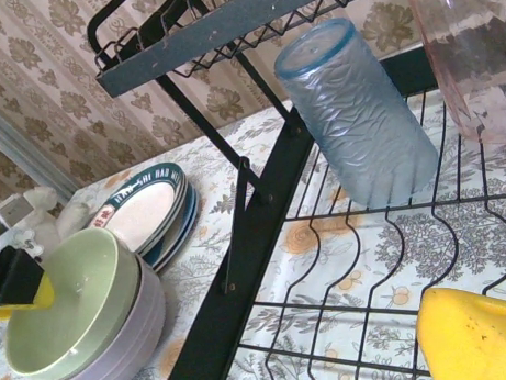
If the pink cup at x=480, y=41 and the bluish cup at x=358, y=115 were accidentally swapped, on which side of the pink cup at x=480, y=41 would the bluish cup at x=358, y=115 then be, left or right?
right
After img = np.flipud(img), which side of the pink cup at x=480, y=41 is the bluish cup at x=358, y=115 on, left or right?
left
